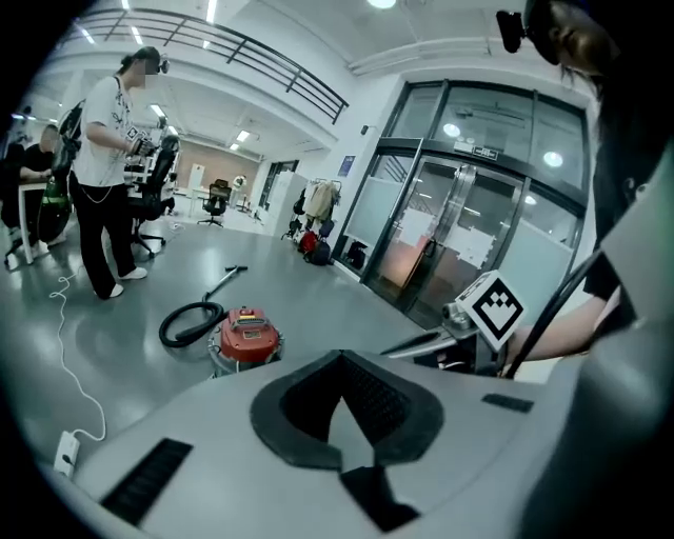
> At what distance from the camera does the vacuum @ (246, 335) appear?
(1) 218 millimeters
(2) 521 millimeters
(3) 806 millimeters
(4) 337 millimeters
2
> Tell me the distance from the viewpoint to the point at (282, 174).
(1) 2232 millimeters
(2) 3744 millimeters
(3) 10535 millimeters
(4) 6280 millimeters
2
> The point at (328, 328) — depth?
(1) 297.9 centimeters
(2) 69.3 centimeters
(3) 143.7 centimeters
3
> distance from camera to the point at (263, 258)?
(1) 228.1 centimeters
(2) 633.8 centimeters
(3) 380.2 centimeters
1
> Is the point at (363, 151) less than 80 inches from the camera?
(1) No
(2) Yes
1
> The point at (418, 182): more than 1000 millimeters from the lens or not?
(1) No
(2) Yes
2
